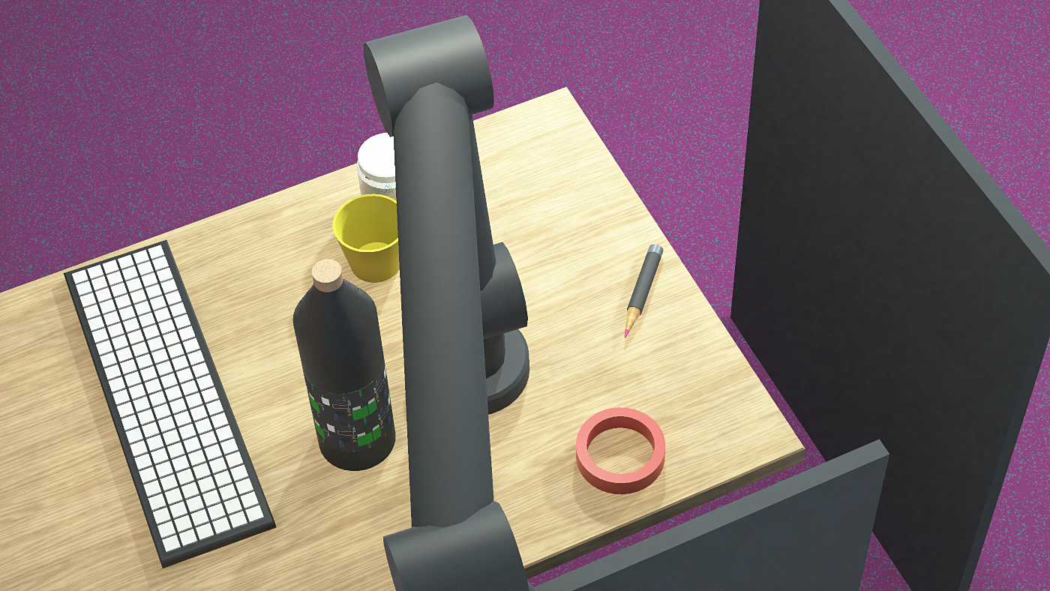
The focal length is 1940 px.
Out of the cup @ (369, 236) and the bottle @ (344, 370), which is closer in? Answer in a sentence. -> The closer one is the bottle.
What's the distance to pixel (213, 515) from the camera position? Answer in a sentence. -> That's 7.0 feet.
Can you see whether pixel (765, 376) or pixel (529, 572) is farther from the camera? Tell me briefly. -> Looks like pixel (765, 376).
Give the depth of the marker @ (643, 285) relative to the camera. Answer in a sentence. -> The marker @ (643, 285) sits about 7.5 feet away.
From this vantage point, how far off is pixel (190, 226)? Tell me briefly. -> About 7.9 feet.
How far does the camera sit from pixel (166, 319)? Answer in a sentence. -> The depth is 7.5 feet.
